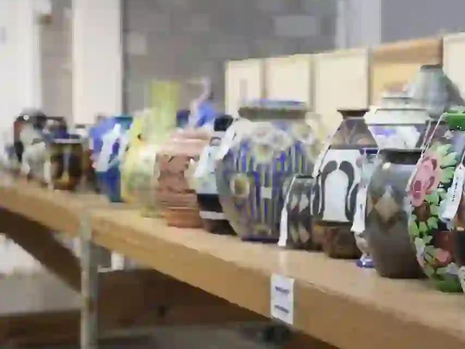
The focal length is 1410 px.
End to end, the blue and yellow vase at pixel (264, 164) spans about 1 ft.
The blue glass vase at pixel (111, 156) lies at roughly 12 ft from the camera.
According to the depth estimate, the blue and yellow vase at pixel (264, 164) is 9 ft from the camera.
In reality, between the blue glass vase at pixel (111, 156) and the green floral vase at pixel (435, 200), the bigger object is the green floral vase.
